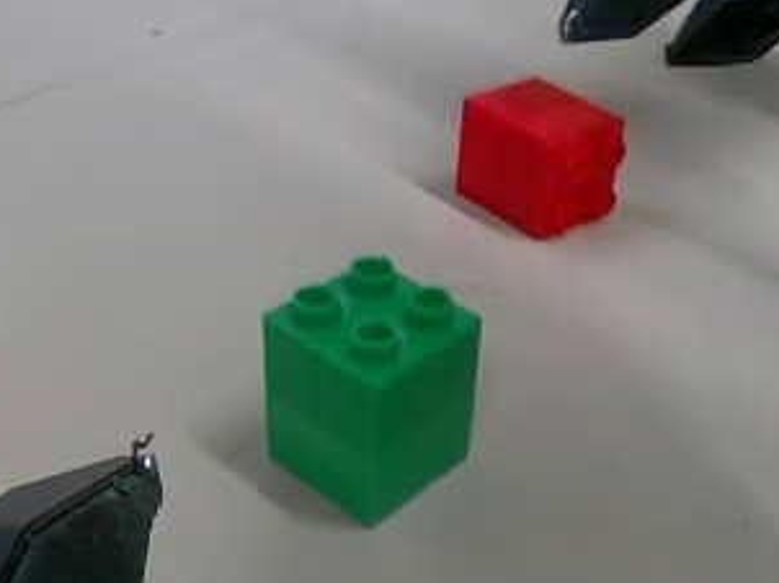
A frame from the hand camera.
(1) Estimate depth: the green cube @ (375, 352).
a) 18.4 centimetres
b) 33.8 centimetres
c) 62.1 centimetres
d) 10.0 centimetres
Solution: a
(2) What's the spatial distance between the red cube @ (540, 153) and the green cube @ (375, 352)?
a) 12.3 centimetres
b) 25.7 centimetres
Solution: a
(3) In the real world, how wide is the red cube @ (540, 153)?
a) 2.2 centimetres
b) 4.6 centimetres
Solution: b
(4) Width of the green cube @ (375, 352) please.
a) 4.1 centimetres
b) 8.9 centimetres
Solution: a
(5) What depth does the camera see the red cube @ (540, 153) at?
a) 43.2 centimetres
b) 28.1 centimetres
c) 66.5 centimetres
Solution: b
